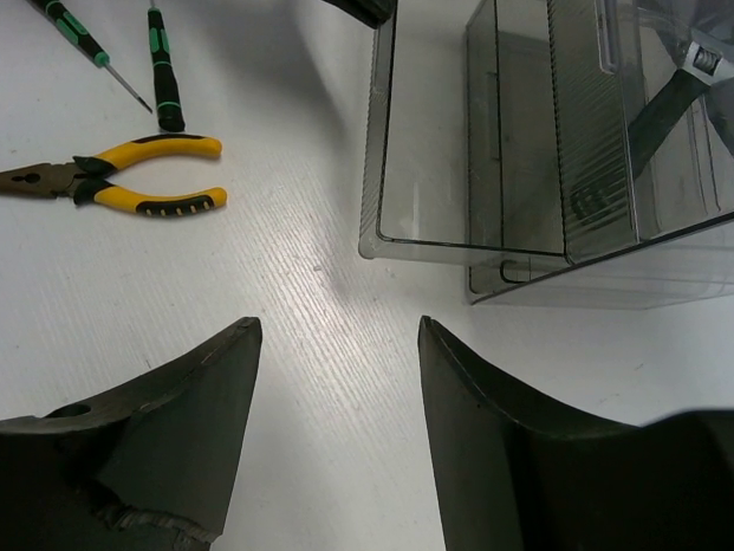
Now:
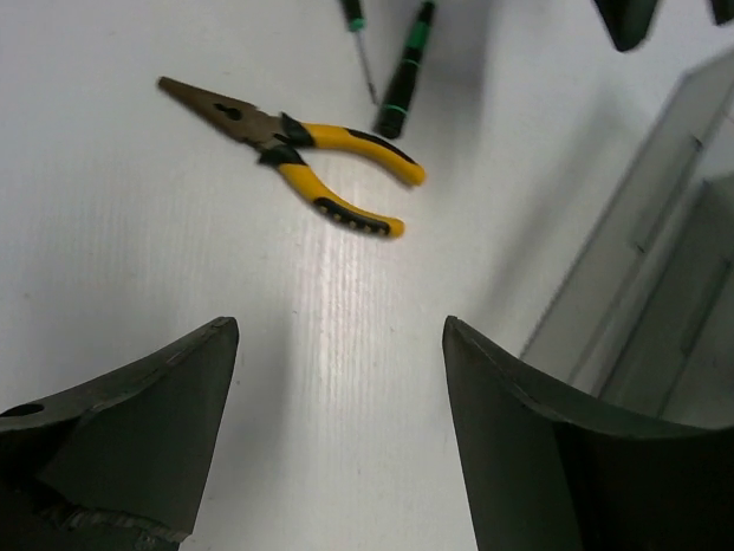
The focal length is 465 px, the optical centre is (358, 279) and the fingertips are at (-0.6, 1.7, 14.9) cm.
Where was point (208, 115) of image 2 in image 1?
[12, 189]
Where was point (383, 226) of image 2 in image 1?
[205, 199]
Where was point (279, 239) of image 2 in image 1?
[129, 255]
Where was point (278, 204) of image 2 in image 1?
[110, 228]
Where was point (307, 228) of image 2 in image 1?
[144, 235]
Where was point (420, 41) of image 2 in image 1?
[159, 44]
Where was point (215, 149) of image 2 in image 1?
[35, 214]
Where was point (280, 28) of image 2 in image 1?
[40, 94]
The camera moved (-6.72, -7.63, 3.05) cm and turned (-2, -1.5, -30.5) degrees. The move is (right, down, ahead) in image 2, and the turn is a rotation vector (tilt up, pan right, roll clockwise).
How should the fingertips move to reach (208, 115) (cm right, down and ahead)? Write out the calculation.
Same point in image 1: (12, 189)
Lens distortion: small
Without the rotation = (12, 189) rotated by (2, 1.5, 30.5) degrees = (122, 14)
Shift in y = 14 − 115 = -101 px
Pixels from centre = 14 − 279 = -265 px
Depth = (focal length × move down − pixels from centre × move ahead) ÷ shift = (465 × (-7.63) − (-265) × 3.05) ÷ (-101) = (-3547.95 − (-808.25)) ÷ (-101) = -2739.7 ÷ (-101) = 27.1 cm
Right of the camera = (x − centre x) × depth ÷ focal length = (208 − 358) × 27.1 ÷ 465 = -8.7 cm
Down from the camera = (y − centre y) × depth ÷ focal length = (115 − 279) × 27.1 ÷ 465 = -9.6 cm
Offset = (right, down, depth) − fingertips = (-8.7, -9.6, 27.1) − (-0.6, 1.7, 14.9) = (-8.1, -11.3, 12.2) cm
Would closing now pinch that exact spot? no
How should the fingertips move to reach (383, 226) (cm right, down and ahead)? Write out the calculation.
Same point in image 1: (205, 199)
Lens distortion: small
Without the rotation = (205, 199) rotated by (2, 1.5, 30.5) degrees = (282, 120)
Shift in y = 120 − 226 = -106 px
Pixels from centre = 120 − 279 = -159 px
Depth = (focal length × move down − pixels from centre × move ahead) ÷ shift = (465 × (-7.63) − (-159) × 3.05) ÷ (-106) = (-3547.95 − (-484.95)) ÷ (-106) = -3063 ÷ (-106) = 28.9 cm
Right of the camera = (x − centre x) × depth ÷ focal length = (383 − 358) × 28.9 ÷ 465 = 1.6 cm
Down from the camera = (y − centre y) × depth ÷ focal length = (226 − 279) × 28.9 ÷ 465 = -3.3 cm
Offset = (right, down, depth) − fingertips = (1.6, -3.3, 28.9) − (-0.6, 1.7, 14.9) = (2.2, -5.0, 14.0) cm
Would closing now pinch that exact spot? no
